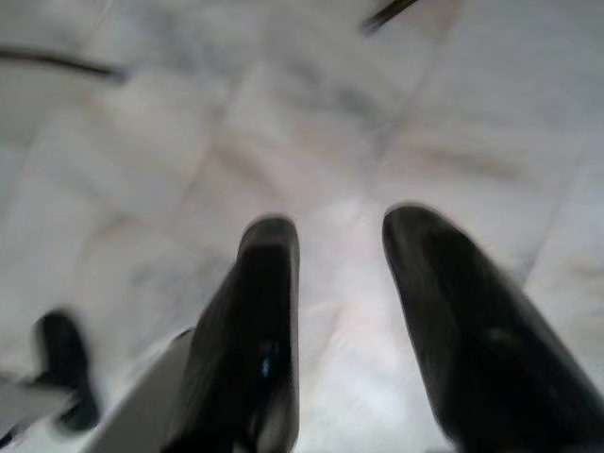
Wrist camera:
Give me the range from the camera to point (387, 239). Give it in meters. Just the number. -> 0.099
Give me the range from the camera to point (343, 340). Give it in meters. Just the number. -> 0.638
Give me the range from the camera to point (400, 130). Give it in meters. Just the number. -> 0.667
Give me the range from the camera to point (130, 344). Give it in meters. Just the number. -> 0.629
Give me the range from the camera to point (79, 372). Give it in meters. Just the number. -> 0.609
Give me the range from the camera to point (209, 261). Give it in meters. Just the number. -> 0.646
